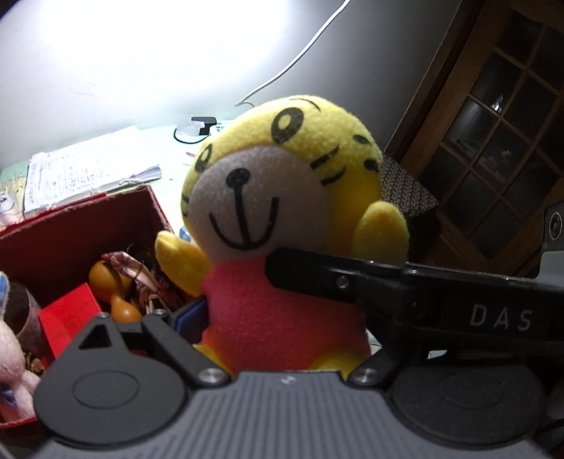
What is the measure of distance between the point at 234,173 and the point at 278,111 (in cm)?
3.6

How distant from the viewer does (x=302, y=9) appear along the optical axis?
52.5 cm

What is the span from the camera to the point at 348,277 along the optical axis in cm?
8.9

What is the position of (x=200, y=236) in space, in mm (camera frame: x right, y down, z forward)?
(-47, 1, 130)

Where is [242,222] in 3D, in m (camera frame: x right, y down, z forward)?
(-0.022, -0.006, 0.118)

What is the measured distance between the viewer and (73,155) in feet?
1.31

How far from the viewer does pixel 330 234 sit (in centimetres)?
11.3

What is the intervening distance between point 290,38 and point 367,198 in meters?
0.72

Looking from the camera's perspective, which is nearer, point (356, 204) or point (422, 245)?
point (356, 204)

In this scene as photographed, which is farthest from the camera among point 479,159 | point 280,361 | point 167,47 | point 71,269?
point 479,159

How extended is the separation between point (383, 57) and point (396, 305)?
1.12m

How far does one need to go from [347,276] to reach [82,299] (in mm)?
287

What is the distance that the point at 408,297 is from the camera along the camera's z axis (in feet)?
0.22

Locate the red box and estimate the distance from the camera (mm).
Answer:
(71, 226), 207 mm

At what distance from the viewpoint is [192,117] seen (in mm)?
586

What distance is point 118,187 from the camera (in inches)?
15.69

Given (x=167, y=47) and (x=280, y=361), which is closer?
(x=280, y=361)

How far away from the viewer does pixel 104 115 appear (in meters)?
0.45
